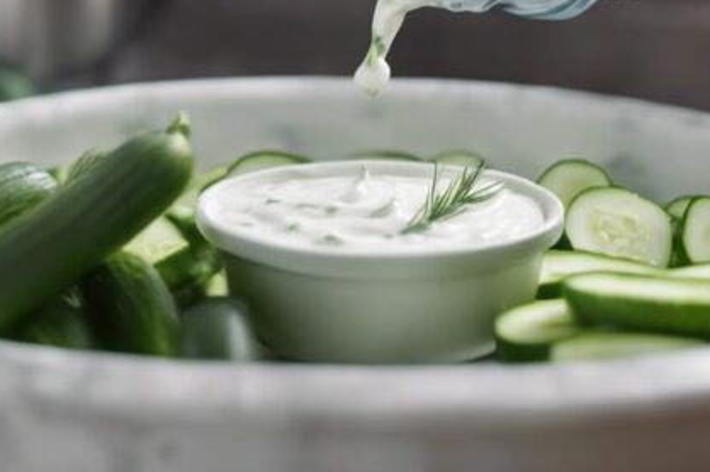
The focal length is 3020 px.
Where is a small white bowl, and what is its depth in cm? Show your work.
Position in the image: (377, 279)
Edges: (228, 275), (534, 286)
Size in pixels = sqrt((534 - 228)**2 + (286 - 275)**2) = 306 px
True size ~ 9.2 cm
Distance = focal length * true size / size in pixels = 3020 * 9.2 / 306 = 90.8 cm
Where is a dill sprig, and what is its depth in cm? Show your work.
Position in the image: (450, 197)
Edges: (401, 230), (484, 168)
Size in pixels = sqrt((484 - 401)**2 + (230 - 168)**2) = 104 px
True size ~ 3.2 cm
Distance = focal length * true size / size in pixels = 3020 * 3.2 / 104 = 92.9 cm
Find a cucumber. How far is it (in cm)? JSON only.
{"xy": [12, 241], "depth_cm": 86.6}
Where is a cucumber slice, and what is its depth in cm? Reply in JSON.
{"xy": [693, 304], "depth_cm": 86.2}
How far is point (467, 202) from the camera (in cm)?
94.5
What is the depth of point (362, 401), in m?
0.769
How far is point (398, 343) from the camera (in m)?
0.908
